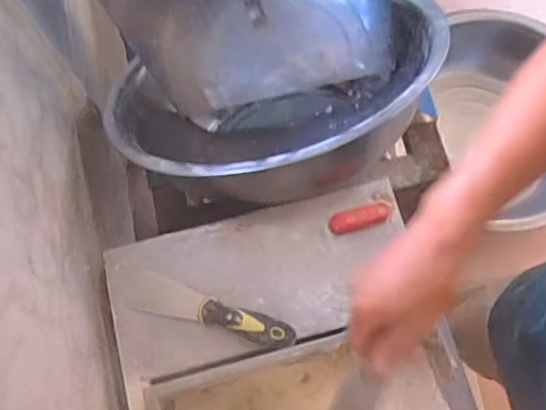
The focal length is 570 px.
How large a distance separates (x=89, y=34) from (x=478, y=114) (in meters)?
0.989

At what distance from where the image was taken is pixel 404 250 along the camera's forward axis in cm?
43.9

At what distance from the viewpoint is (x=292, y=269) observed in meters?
0.663

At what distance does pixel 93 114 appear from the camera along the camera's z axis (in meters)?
0.815

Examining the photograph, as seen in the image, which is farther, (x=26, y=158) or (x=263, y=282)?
(x=263, y=282)

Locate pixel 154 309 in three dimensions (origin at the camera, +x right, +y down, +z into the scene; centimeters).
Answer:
(-13.6, 12.0, 64.9)

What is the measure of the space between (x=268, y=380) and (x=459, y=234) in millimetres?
364

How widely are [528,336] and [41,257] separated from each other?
531mm

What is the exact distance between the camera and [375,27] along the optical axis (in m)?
0.791

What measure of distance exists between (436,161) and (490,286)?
0.734 feet

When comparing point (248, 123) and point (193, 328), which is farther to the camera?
point (248, 123)

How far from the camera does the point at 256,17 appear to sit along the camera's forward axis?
27.80 inches

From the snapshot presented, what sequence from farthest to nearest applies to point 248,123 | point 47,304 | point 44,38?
point 248,123 → point 44,38 → point 47,304

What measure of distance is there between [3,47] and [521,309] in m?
0.647

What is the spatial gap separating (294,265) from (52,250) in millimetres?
267

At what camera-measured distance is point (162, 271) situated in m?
0.663

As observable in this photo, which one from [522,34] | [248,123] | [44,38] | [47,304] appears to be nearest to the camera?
[47,304]

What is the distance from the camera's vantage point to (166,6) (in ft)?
2.273

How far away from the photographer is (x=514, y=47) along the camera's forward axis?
136.9 cm

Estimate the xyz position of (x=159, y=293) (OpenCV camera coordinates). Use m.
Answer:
(-0.132, 0.102, 0.655)

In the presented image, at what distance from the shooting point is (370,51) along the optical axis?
809 mm

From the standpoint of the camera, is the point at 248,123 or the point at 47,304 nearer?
the point at 47,304

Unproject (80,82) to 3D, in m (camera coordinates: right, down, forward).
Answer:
(-0.272, -0.172, 0.798)
